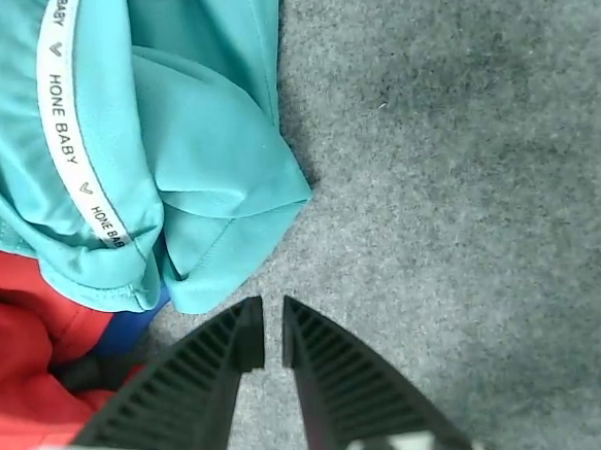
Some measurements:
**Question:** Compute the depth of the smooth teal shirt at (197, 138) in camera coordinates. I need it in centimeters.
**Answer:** 17.2

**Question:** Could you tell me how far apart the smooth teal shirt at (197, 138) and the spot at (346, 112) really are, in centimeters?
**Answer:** 8.8

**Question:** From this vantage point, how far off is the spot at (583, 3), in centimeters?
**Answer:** 21.4

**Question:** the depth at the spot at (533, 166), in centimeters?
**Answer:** 22.8

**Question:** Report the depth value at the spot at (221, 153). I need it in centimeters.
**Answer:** 18.0

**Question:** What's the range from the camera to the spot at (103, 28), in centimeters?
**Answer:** 15.1

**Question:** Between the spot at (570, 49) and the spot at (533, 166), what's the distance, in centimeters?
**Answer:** 5.4

